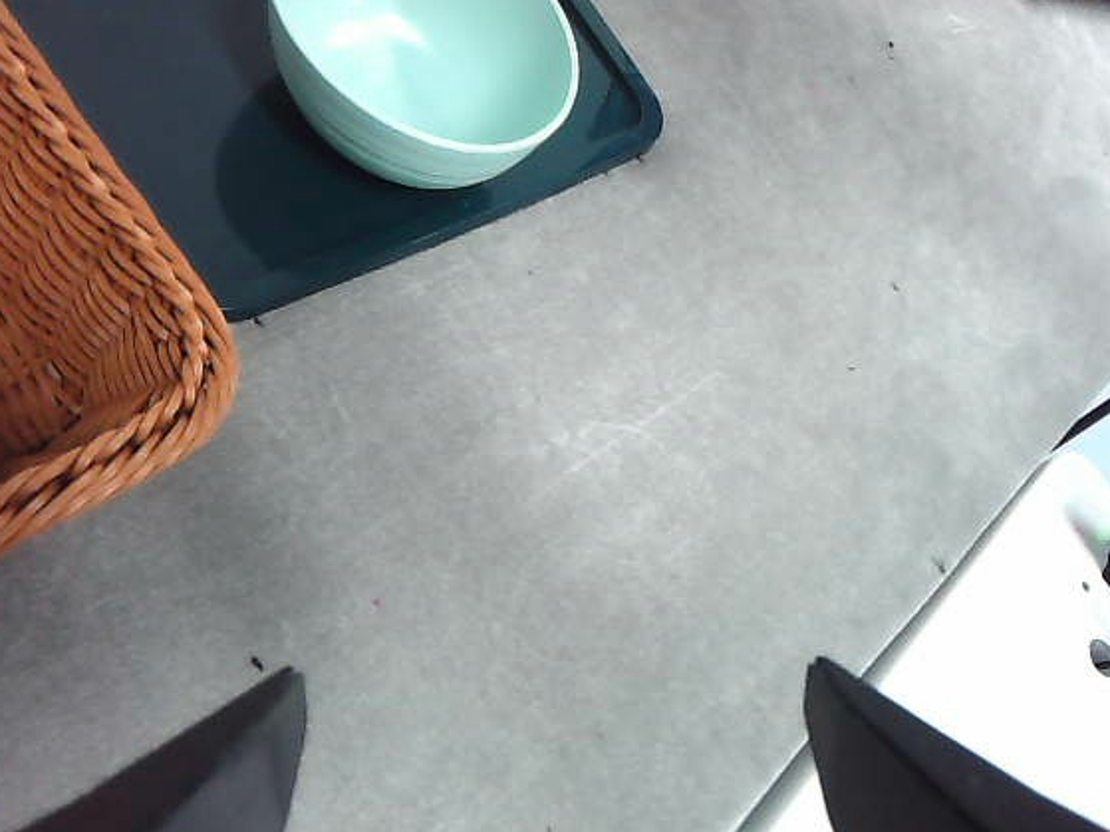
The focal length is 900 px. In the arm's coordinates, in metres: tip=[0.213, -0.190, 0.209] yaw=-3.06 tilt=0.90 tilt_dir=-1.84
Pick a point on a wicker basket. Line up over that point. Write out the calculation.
Wicker basket: pixel (92, 366)
Where the gripper would land: (321, 827)
Gap right in the image ≈ -0.087 m
Gap up in the image ≈ 0.122 m
Image right, in the arm's axes = (cos(yaw), sin(yaw)) = (cos(-3.06), sin(-3.06)) = (-0.997, -0.082)
Image up, in the arm's axes = (-sin(yaw), cos(yaw)) = (0.082, -0.997)
Move = gap right * image right + gap up * image up = -0.087 * (-0.997, -0.082) + 0.122 * (0.082, -0.997) = (0.097, -0.114) m
Target = tip + move = (0.213, -0.190) + (0.097, -0.114) = (0.310, -0.304) m
Length of the move = sqrt(0.097^2 + (-0.114)^2) = 0.150 m
Lined up to begin with (within 0.02 m)? 0.150 >= 0.02, so no
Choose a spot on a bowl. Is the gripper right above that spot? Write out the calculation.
Bowl: pixel (435, 88)
Where the gripper would land: (321, 827)
Gap right in the image ≈ 0.011 m
Gap up in the image ≈ 0.300 m
Image right, in the arm's axes = (cos(yaw), sin(yaw)) = (cos(-3.06), sin(-3.06)) = (-0.997, -0.082)
Image up, in the arm's axes = (-sin(yaw), cos(yaw)) = (0.082, -0.997)
Move = gap right * image right + gap up * image up = 0.011 * (-0.997, -0.082) + 0.300 * (0.082, -0.997) = (0.014, -0.300) m
Target = tip + move = (0.213, -0.190) + (0.014, -0.300) = (0.227, -0.490) m
Length of the move = sqrt(0.014^2 + (-0.300)^2) = 0.300 m
Lined up (within 0.02 m)? 0.300 >= 0.02, so no
